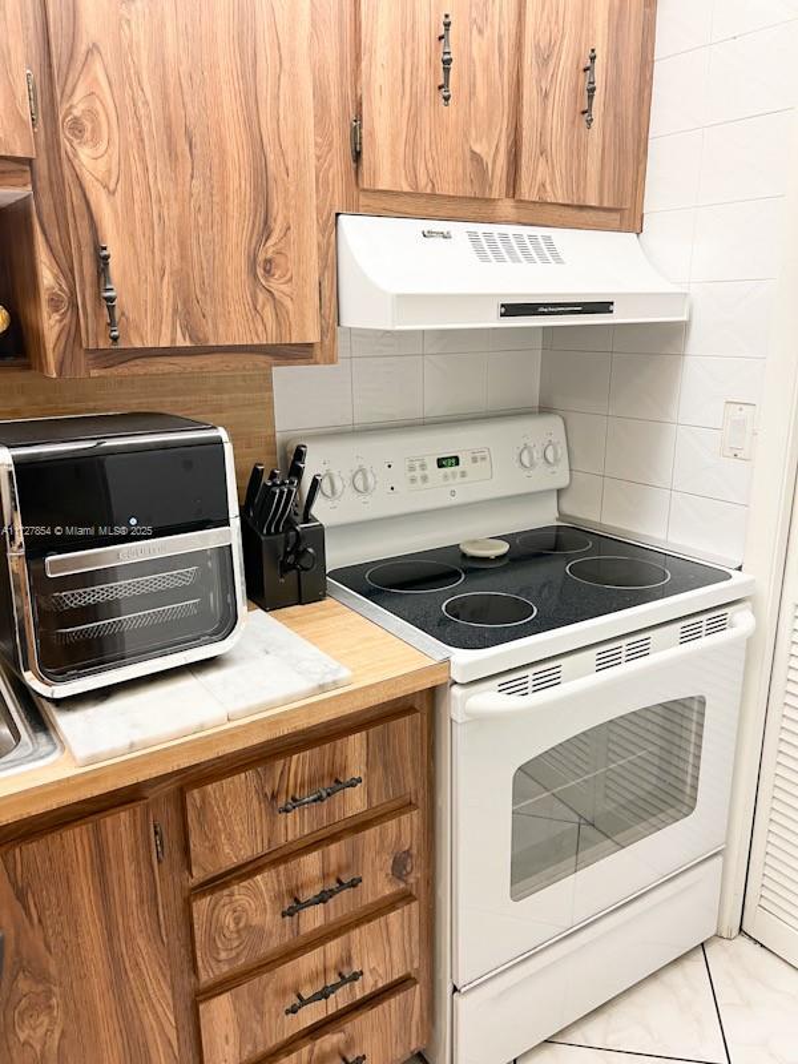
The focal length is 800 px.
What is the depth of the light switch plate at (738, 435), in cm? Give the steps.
Edges: (741, 402), (735, 459)
Physical span ≈ 12.1 cm
Span in the image = √((741 - 735)² + (459 - 402)²) = 57 px
Distance = focal length · physical span / span in the image = 800 · 12.1 / 57 = 169.8 cm
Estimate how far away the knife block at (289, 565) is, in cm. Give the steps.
Edges: (290, 523), (289, 607)
Physical span ≈ 16.2 cm
Span in the image = √((290 - 289)² + (607 - 523)²) = 84 px
Distance = focal length · physical span / span in the image = 800 · 16.2 / 84 = 154.3 cm
